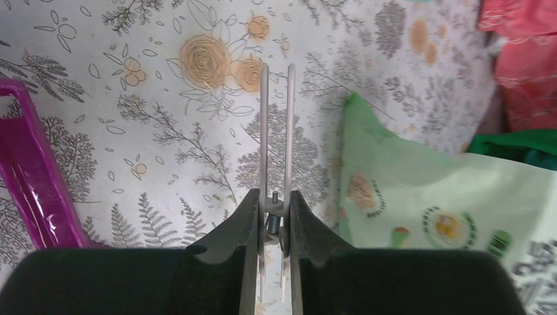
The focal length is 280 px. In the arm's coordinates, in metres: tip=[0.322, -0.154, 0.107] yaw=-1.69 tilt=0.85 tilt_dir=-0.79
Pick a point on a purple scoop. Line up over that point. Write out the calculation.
Purple scoop: pixel (29, 172)
Where the gripper would land: (205, 159)
Error right in the picture ~ -0.106 m
Error up in the picture ~ 0.011 m (measured in the arm's xy plane; from this camera angle, the point appears below the landing spot)
Picture right, in the arm's axes = (cos(yaw), sin(yaw)) = (cos(-1.69), sin(-1.69)) = (-0.119, -0.993)
Picture up, in the arm's axes = (-sin(yaw), cos(yaw)) = (0.993, -0.119)
Move = error right * picture right + error up * picture up = -0.106 * (-0.119, -0.993) + 0.011 * (0.993, -0.119) = (0.024, 0.104) m
New position = tip + move = (0.322, -0.154) + (0.024, 0.104) = (0.346, -0.050) m
Distance to move = sqrt(0.024**2 + 0.104**2) = 0.107 m
Lined up before moving (within 0.02 m)? 0.107 >= 0.02, so no
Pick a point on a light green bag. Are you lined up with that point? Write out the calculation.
Light green bag: pixel (426, 199)
Where the gripper would land: (205, 159)
Error right in the picture ~ 0.130 m
Error up in the picture ~ -0.027 m
Picture right, in the arm's axes = (cos(yaw), sin(yaw)) = (cos(-1.69), sin(-1.69)) = (-0.119, -0.993)
Picture up, in the arm's axes = (-sin(yaw), cos(yaw)) = (0.993, -0.119)
Move = error right * picture right + error up * picture up = 0.130 * (-0.119, -0.993) + (-0.027) * (0.993, -0.119) = (-0.042, -0.126) m
New position = tip + move = (0.322, -0.154) + (-0.042, -0.126) = (0.280, -0.280) m
Distance to move = sqrt((-0.042)**2 + (-0.126)**2) = 0.133 m
Lined up (within 0.02 m)? 0.133 >= 0.02, so no
